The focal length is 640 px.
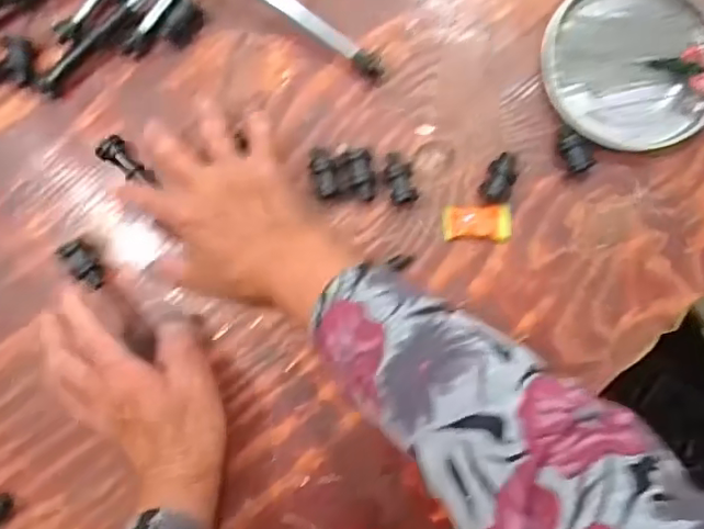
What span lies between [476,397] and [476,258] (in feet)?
0.684

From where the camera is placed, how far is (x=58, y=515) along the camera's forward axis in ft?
1.580

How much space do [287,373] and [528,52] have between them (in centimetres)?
30.5

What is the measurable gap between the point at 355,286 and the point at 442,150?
0.170 meters

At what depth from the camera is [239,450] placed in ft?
1.544

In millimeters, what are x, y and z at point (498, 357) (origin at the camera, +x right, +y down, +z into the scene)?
(68, 43, 292)

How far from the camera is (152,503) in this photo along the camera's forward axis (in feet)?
1.342

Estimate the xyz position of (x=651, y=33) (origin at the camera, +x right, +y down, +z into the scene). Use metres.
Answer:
(0.233, -0.179, 0.471)

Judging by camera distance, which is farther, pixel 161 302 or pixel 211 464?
pixel 161 302

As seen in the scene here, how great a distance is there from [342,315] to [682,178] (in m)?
0.296

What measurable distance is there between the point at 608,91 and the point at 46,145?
1.404ft

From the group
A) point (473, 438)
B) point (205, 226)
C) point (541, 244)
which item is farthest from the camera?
point (541, 244)

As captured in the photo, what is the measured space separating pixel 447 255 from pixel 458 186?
0.053m

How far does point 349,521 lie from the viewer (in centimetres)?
47.0

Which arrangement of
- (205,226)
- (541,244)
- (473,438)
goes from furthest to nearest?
(541,244)
(205,226)
(473,438)

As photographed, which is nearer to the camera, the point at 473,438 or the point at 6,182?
the point at 473,438

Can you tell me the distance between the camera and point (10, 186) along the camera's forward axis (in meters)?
0.494

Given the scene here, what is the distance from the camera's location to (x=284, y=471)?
47.3cm

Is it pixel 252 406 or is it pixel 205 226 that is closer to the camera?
pixel 205 226

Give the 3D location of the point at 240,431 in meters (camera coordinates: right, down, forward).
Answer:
(-0.078, 0.119, 0.471)

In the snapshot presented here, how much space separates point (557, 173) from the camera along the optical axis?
0.467m

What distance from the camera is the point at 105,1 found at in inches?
19.29

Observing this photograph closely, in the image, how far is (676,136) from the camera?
0.463 meters
